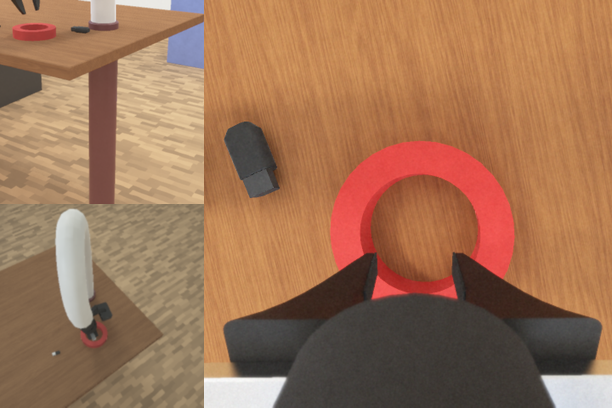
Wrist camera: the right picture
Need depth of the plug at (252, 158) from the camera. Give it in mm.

210 mm.

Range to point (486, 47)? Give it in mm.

194 mm.

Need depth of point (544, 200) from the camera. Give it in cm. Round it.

19 cm.

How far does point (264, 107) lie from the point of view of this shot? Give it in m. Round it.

0.22 m.

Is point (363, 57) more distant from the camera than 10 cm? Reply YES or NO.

YES.

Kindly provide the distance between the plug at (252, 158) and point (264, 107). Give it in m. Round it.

0.04 m.

